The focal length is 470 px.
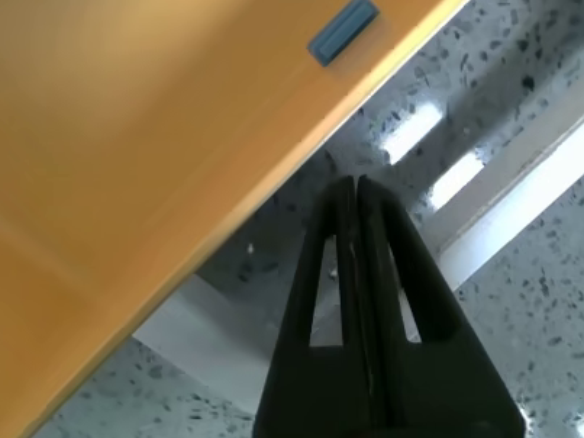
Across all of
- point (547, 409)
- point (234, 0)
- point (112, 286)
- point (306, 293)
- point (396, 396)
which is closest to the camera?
point (396, 396)

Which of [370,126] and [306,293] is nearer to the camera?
[306,293]

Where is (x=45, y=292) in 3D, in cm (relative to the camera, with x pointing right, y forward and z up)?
(-6.8, 13.3, -2.0)

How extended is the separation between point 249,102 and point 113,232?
5.5 centimetres

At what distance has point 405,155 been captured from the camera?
134 mm

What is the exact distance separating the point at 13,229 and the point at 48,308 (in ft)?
0.079

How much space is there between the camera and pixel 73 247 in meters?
0.138

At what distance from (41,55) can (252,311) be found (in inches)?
3.53

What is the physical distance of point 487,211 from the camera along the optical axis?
12.4cm

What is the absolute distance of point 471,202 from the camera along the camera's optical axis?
0.130 metres

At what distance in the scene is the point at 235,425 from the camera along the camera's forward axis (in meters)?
0.158

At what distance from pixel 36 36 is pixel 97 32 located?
0.015 meters

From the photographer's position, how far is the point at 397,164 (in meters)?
0.135

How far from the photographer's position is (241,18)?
119 millimetres

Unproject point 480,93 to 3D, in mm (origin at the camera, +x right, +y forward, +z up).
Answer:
(54, 130, 36)

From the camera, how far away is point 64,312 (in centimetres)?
13.3

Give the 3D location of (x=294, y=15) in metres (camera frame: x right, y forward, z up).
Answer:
(0.001, 0.118, 0.052)

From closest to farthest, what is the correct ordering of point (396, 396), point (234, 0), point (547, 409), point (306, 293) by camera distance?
point (396, 396)
point (306, 293)
point (234, 0)
point (547, 409)

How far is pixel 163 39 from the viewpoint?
121 millimetres

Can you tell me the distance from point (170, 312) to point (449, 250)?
0.079 meters

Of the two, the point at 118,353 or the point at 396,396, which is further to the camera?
the point at 118,353

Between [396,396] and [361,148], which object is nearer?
[396,396]

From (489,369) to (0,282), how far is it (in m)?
0.119
